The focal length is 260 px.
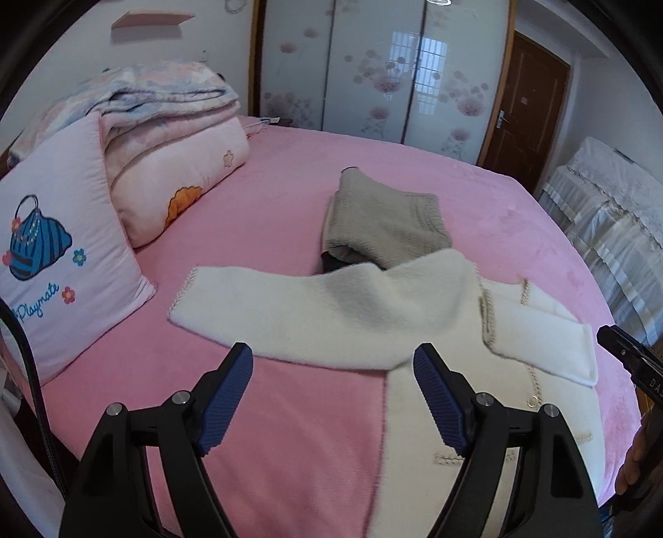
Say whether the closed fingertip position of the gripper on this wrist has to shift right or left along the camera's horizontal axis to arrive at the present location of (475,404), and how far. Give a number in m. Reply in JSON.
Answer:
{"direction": "right", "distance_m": 0.048}

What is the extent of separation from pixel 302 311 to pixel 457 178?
1.027 meters

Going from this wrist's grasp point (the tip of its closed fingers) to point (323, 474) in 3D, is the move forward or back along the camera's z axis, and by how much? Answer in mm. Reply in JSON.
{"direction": "forward", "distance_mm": 114}

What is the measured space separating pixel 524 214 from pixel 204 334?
4.045 ft

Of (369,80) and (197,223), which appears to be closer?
(197,223)

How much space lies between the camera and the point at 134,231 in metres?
0.447

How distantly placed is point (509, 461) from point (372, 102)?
224.3 cm

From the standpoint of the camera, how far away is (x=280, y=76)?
5.358 feet

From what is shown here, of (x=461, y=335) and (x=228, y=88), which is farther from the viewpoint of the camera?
(x=228, y=88)

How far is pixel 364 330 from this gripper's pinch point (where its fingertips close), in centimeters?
26.7

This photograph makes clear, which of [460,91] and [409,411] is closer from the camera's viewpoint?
[409,411]

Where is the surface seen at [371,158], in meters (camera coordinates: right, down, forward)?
(0.185, -0.554, 1.047)

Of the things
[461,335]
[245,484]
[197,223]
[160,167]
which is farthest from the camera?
[197,223]

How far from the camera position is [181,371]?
31.4cm

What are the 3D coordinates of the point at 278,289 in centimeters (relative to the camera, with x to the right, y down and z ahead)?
(-8.8, 1.5, 43.2)

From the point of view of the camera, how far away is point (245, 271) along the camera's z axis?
17.76 inches

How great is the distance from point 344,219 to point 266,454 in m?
0.397

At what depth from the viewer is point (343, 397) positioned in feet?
1.050

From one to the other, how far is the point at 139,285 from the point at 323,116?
206.0cm

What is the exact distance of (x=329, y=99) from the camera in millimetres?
1725

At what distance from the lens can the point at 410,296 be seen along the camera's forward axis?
416 mm

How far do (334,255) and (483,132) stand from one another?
2.093 m

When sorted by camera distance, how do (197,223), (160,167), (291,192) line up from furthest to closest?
(291,192) > (197,223) > (160,167)

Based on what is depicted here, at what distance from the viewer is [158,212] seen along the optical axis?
48.8 cm

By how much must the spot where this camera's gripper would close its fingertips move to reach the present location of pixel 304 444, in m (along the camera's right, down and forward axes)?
(-0.031, 0.171, 0.140)

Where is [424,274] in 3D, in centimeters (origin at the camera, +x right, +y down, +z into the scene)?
(16.8, -1.2, 43.0)

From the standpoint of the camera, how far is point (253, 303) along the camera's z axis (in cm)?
40.8
